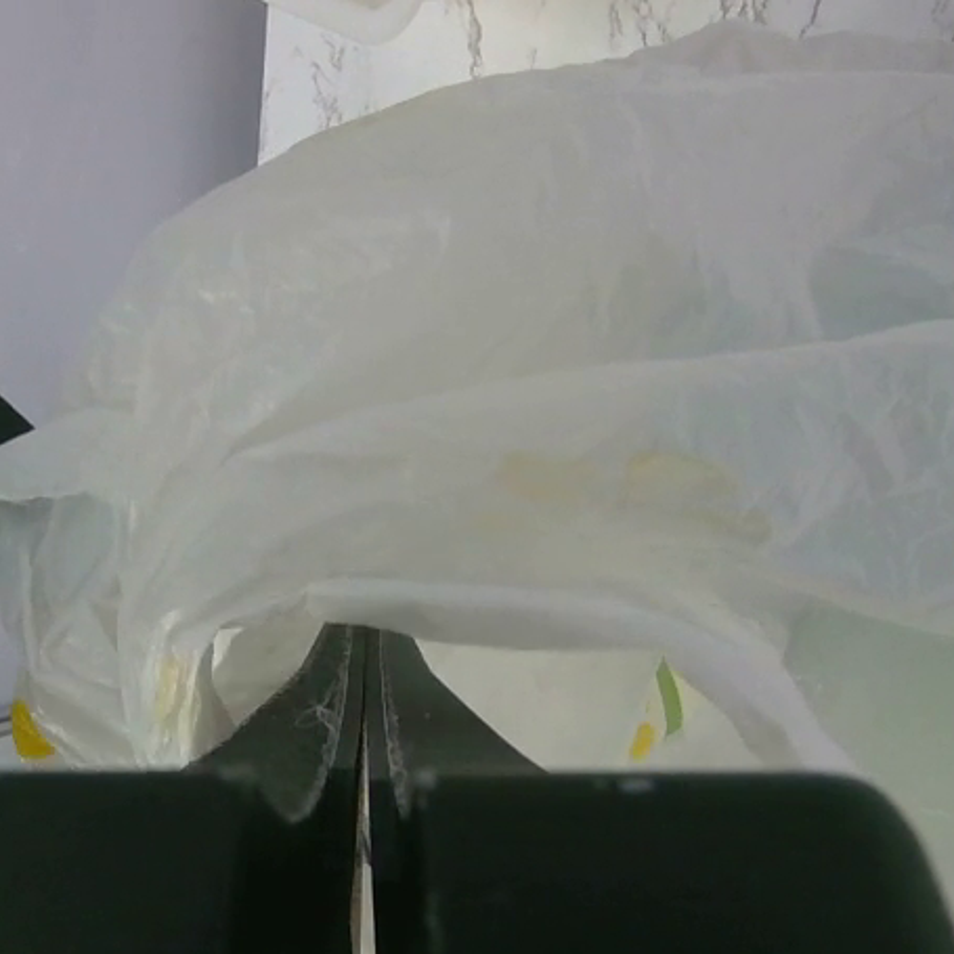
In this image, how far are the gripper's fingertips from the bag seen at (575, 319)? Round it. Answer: I estimate 9 cm.
